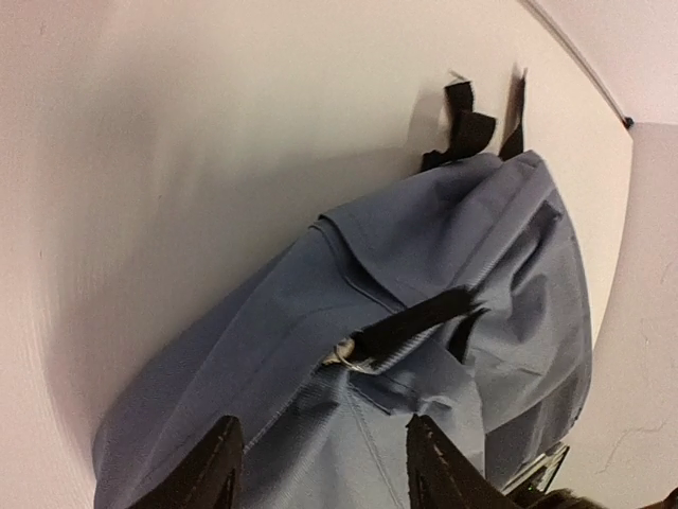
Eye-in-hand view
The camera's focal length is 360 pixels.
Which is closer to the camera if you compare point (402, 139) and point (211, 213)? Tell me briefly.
Point (211, 213), it seems.
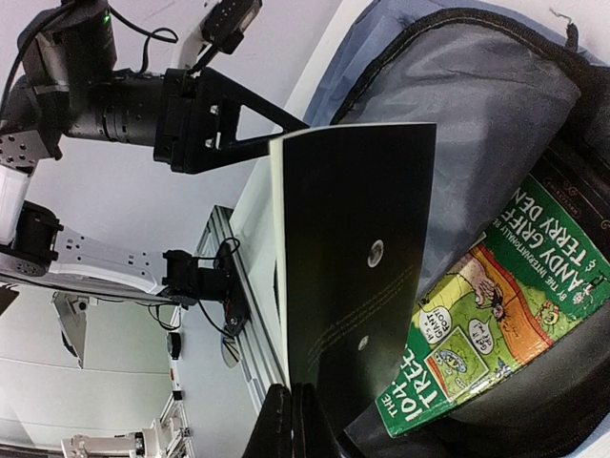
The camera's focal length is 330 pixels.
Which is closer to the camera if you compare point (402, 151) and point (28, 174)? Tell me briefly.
Point (402, 151), it seems.
